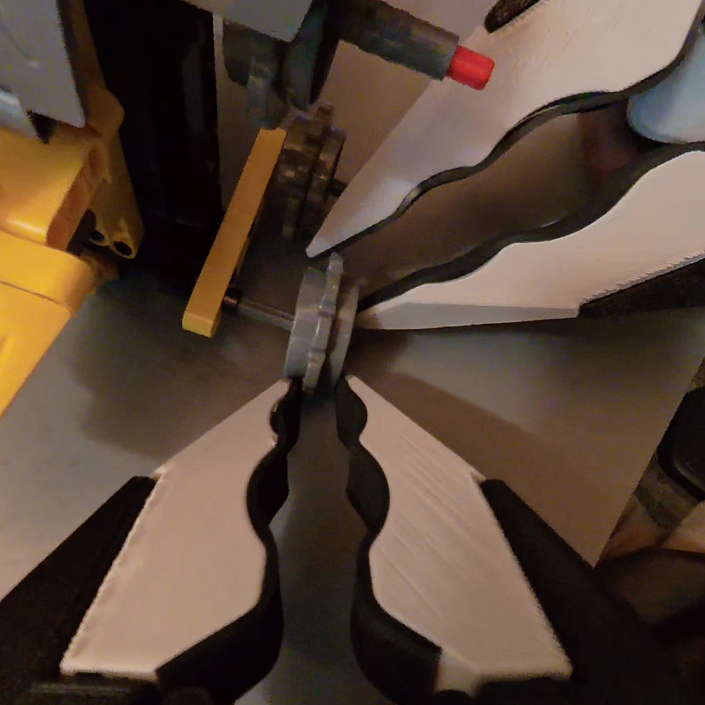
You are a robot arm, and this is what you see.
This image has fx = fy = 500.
nearest to cam (point (x=700, y=479)|point (x=571, y=613)): Point (x=571, y=613)
point (x=548, y=421) depth value: 0.178 meters
closer: point (x=314, y=679) or point (x=570, y=647): Point (x=570, y=647)
